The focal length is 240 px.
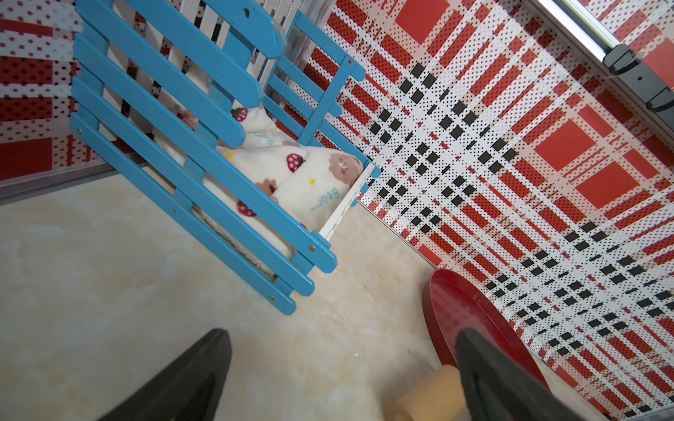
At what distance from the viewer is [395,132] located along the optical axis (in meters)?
0.540

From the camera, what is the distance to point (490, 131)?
0.483m

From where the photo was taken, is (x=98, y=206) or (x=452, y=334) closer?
(x=98, y=206)

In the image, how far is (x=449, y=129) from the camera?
0.504m

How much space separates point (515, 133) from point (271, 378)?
563 mm

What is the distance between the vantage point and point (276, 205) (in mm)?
214

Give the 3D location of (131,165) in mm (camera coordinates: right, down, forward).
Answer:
(-210, -43, 247)

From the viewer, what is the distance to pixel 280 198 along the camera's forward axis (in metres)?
0.319

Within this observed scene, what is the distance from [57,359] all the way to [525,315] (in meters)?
0.845

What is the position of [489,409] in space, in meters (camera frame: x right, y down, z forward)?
(0.050, 0.061, 0.078)

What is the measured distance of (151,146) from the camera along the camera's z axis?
229mm

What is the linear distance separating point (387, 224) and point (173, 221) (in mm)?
477

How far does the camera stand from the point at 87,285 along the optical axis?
0.183 metres

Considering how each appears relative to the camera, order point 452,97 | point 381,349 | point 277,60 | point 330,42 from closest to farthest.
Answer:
point 381,349, point 330,42, point 277,60, point 452,97

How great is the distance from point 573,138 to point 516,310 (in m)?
0.424

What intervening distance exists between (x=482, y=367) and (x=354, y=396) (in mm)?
219

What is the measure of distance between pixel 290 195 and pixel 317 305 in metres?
0.136

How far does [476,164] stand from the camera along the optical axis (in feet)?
1.700

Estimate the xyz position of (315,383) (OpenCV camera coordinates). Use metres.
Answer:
(-0.021, 0.156, 0.234)

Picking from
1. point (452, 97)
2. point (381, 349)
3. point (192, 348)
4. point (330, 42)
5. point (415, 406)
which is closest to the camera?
point (192, 348)

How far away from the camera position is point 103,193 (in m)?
0.233

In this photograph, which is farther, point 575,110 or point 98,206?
point 575,110

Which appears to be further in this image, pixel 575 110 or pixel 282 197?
pixel 575 110
